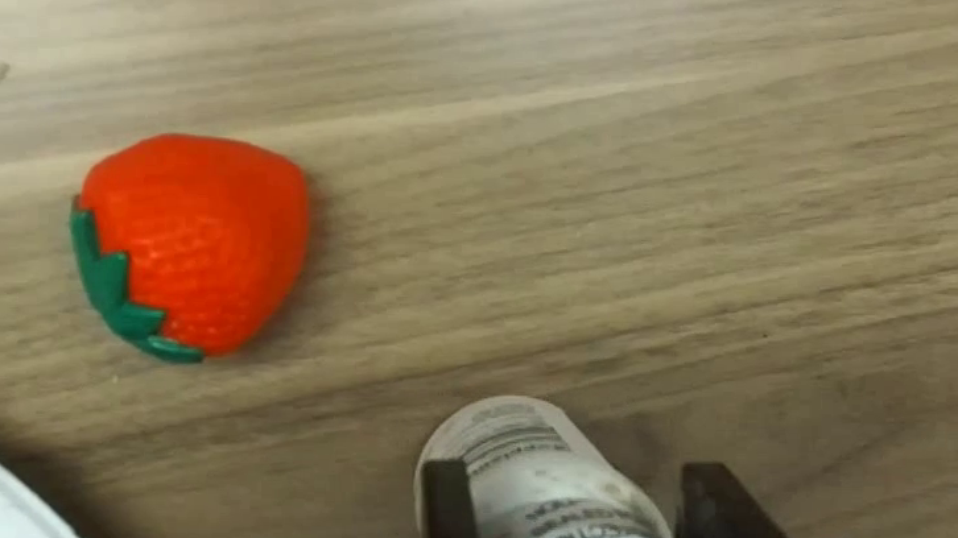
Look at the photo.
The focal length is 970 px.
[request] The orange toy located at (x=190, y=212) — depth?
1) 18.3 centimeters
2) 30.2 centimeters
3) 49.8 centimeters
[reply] 1
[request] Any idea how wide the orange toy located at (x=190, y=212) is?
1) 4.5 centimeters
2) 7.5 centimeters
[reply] 1
